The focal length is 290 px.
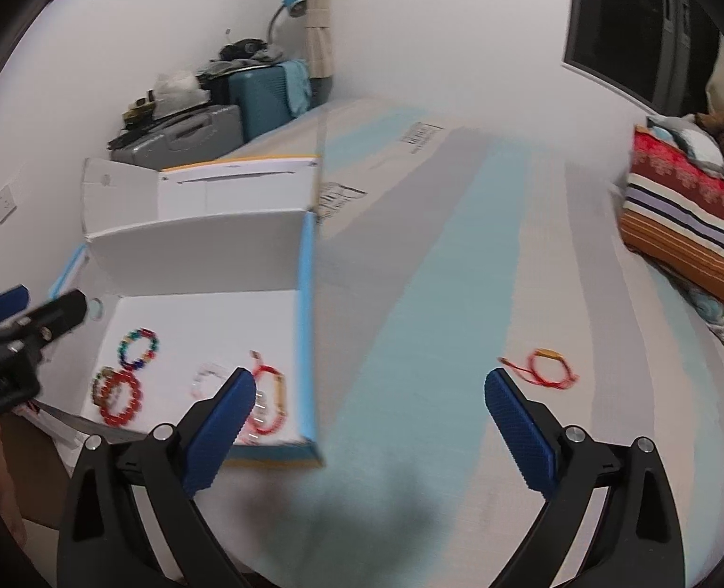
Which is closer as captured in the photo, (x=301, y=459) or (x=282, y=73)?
(x=301, y=459)

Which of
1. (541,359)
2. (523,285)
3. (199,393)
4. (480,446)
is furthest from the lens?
(523,285)

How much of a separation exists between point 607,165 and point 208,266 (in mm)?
1327

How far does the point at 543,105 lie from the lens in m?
0.763

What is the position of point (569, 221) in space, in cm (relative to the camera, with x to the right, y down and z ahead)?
(53.4, -18.7, 59.2)

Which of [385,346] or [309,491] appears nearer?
[309,491]

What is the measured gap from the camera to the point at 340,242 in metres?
0.458

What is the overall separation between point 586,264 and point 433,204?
36.3 centimetres

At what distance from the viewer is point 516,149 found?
859 millimetres

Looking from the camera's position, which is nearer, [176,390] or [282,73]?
[176,390]

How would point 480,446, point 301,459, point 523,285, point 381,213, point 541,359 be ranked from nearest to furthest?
1. point 301,459
2. point 480,446
3. point 541,359
4. point 523,285
5. point 381,213

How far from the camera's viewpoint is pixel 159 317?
1.073 ft

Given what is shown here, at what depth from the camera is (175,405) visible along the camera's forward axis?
0.253 meters

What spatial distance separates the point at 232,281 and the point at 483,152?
0.860 meters

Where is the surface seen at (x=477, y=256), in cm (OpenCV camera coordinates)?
(19.4, -6.3, 45.7)

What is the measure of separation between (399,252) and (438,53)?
98.2 cm

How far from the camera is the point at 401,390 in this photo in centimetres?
28.8

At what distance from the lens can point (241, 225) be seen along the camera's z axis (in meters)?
0.295

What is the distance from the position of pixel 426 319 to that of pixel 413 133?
78.1cm

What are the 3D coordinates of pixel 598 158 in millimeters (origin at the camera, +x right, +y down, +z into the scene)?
(925, -538, 761)

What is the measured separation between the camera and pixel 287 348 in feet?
1.033

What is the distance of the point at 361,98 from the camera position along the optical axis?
107.5 centimetres

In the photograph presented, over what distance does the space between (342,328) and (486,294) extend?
8.42 inches
